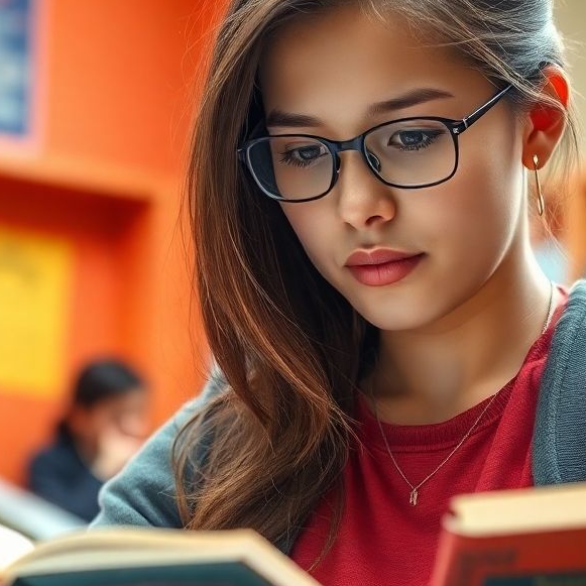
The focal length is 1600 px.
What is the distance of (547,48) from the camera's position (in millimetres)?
1347

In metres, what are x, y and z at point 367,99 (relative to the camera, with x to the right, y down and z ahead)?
(0.06, -0.15, 1.22)

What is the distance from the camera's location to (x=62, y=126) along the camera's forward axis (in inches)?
203

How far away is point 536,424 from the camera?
1192mm

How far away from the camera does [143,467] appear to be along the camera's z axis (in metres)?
1.35

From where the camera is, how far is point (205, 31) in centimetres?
153

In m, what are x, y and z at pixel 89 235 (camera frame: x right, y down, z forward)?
(-0.65, -0.18, 5.14)

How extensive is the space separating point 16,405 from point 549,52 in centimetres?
376

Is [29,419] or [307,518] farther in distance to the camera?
[29,419]

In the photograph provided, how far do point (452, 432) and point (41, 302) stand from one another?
150 inches

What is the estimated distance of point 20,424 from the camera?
490cm

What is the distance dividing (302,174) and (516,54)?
0.20m

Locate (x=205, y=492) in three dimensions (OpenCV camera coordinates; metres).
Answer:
(-0.07, 0.16, 1.32)

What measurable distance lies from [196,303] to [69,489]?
324 centimetres

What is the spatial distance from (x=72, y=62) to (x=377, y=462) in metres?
4.06

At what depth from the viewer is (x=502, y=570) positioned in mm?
723

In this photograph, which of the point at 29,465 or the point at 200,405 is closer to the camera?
the point at 200,405

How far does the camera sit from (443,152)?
123 cm

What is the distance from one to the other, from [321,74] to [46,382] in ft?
12.6

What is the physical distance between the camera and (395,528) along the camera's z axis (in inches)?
49.3

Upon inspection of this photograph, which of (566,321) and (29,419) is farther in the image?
(29,419)
